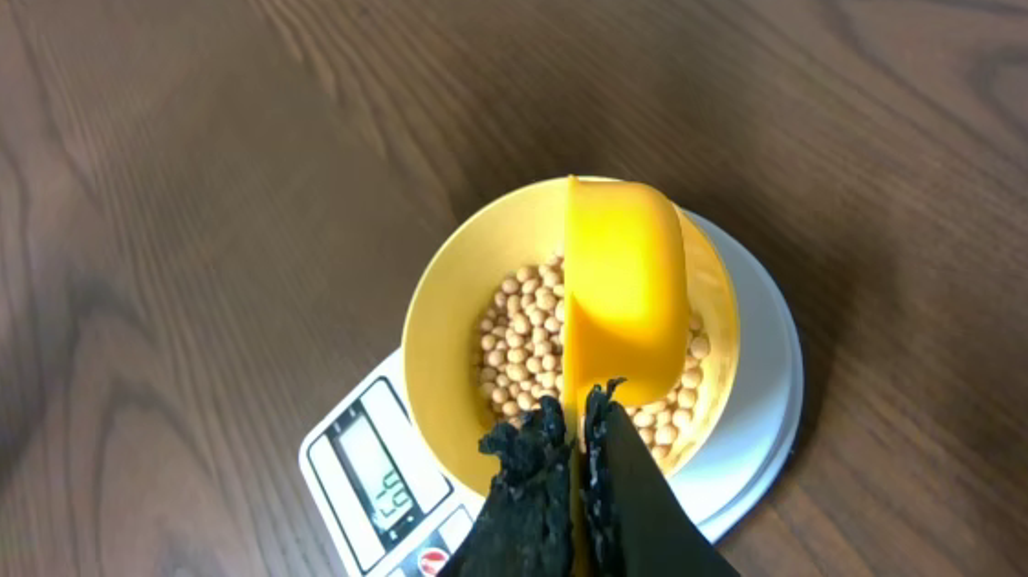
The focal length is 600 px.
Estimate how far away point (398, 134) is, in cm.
38.3
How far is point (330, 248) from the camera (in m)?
0.36
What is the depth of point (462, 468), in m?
0.20
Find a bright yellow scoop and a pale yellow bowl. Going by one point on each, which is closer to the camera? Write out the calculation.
Bright yellow scoop: at (627, 312), depth: about 13.6 cm
Pale yellow bowl: at (510, 237), depth: about 24.3 cm
Compare the depths: 13.6 < 24.3
Closer: bright yellow scoop
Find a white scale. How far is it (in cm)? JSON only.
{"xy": [400, 511], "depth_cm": 25.8}
